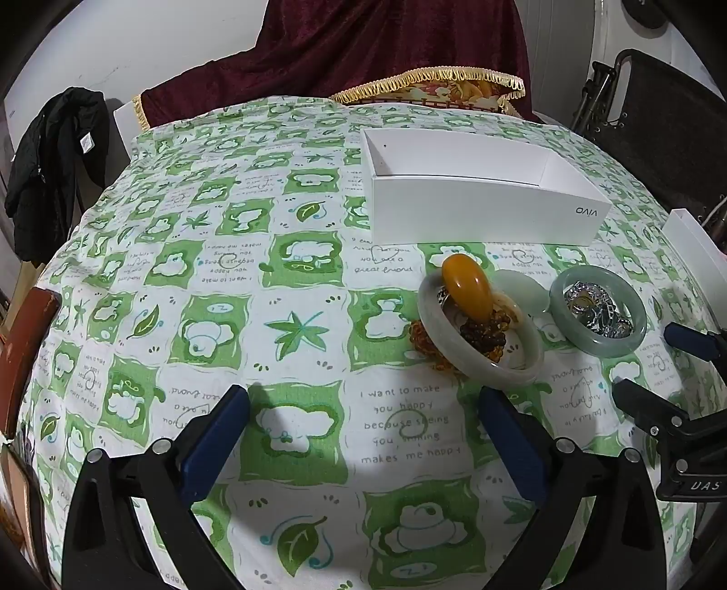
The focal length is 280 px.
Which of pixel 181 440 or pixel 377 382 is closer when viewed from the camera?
pixel 181 440

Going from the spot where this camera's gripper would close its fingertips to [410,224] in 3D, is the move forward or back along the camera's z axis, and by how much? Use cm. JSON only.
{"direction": "forward", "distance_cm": 2.6}

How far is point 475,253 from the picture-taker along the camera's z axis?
0.537 ft

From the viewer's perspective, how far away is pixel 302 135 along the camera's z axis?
291 millimetres

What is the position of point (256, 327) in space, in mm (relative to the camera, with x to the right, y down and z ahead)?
(-54, 9, 132)

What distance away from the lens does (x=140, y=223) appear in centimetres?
19.7

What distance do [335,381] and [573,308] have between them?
5.59 inches

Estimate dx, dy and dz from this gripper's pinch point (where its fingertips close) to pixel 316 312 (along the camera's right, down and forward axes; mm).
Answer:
(-24, -33, 7)

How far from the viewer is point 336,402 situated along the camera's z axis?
111 millimetres

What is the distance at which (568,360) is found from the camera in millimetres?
119

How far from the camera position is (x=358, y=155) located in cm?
24.5

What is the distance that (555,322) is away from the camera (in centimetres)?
13.3

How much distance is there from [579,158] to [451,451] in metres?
0.486

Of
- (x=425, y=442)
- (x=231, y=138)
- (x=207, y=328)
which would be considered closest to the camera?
(x=425, y=442)

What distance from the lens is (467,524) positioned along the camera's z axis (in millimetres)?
76

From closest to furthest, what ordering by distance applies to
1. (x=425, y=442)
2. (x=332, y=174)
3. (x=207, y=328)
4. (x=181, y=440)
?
(x=181, y=440)
(x=425, y=442)
(x=207, y=328)
(x=332, y=174)

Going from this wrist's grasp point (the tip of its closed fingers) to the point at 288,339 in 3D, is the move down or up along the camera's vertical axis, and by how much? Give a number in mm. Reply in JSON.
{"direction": "up", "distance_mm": 20}

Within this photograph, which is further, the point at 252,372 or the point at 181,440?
the point at 252,372

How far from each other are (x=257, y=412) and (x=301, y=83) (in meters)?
0.478

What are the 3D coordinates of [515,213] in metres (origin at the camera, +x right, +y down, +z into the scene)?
(0.095, -0.060, 0.150)

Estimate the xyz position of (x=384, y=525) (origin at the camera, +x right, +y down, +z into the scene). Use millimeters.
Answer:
(7, 79, 79)

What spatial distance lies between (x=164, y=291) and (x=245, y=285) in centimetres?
6.1

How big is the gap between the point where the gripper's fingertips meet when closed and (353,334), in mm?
23

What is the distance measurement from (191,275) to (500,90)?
1.859 feet

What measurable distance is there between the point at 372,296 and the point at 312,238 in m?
0.058

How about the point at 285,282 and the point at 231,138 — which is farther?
the point at 231,138

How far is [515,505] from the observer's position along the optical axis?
78 mm
